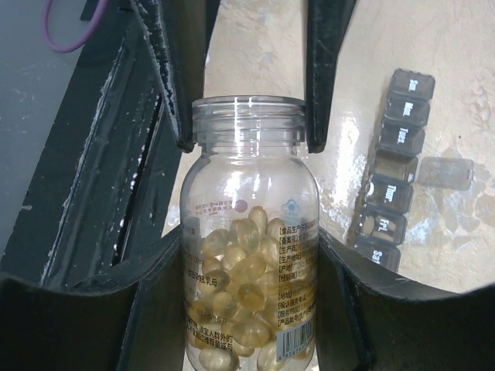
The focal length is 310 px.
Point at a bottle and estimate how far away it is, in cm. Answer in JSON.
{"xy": [250, 209], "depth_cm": 9.6}
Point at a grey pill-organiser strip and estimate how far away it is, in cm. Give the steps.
Location: (382, 222)
Edge pixels: (370, 164), (414, 173)
Span in pixels = √((414 − 370)² + (173 − 164)²) = 45 px
Actual span ≈ 3.9 cm
Distance from the camera = focal length × actual span ÷ span in pixels = 310 × 3.9 ÷ 45 = 26.9 cm
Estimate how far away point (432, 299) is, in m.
0.044
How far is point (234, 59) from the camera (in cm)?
34.3
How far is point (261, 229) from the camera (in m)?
0.096
